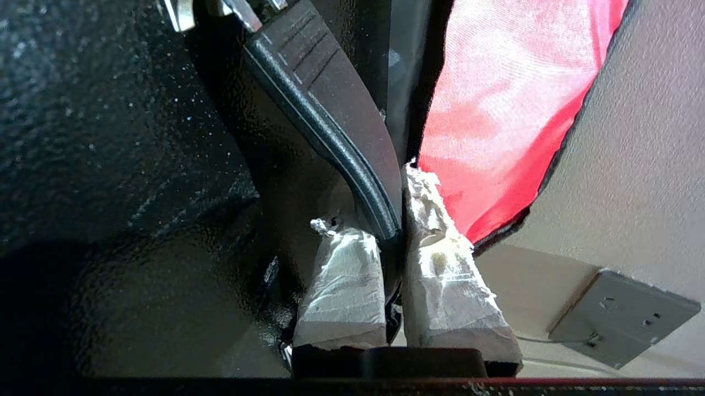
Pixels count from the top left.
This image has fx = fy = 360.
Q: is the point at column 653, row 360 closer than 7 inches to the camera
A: no
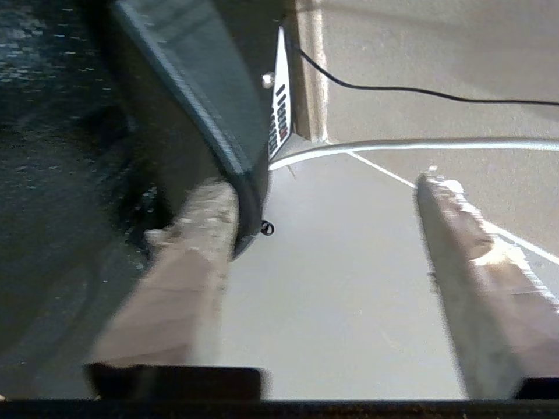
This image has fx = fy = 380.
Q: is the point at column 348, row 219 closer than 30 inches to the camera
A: yes
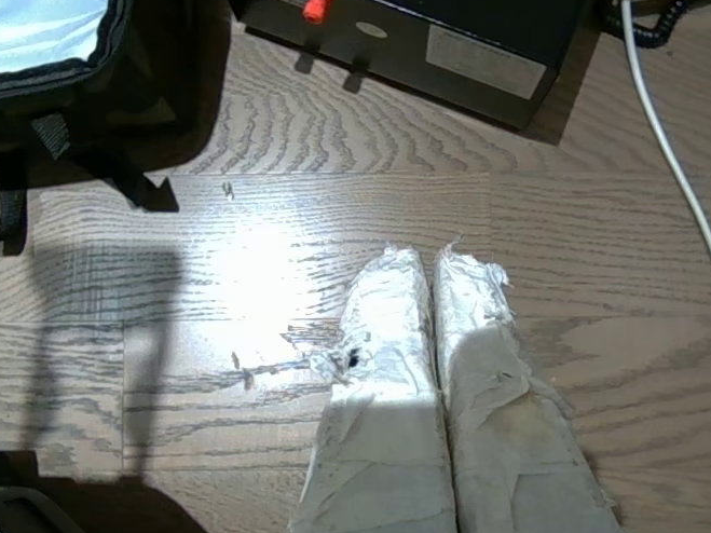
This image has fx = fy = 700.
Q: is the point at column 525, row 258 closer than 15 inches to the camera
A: no
